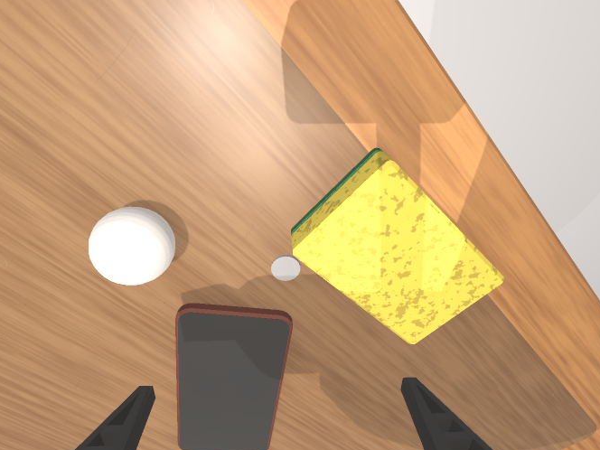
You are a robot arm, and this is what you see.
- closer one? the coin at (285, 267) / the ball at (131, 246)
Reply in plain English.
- It looks like the ball is nearer.
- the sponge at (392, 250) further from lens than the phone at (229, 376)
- nope
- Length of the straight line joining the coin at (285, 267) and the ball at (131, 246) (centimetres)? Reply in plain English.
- Estimated: 8.7 centimetres.
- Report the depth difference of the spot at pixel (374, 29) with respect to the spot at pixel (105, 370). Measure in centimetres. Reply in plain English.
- Close to -8.4 centimetres.
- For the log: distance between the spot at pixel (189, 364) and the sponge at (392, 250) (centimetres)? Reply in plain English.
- My estimate is 15.8 centimetres.
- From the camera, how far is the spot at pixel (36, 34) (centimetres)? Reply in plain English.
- Somewhere near 14.1 centimetres.
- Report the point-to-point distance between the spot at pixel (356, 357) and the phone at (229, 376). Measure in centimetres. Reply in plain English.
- Best guess: 9.3 centimetres.
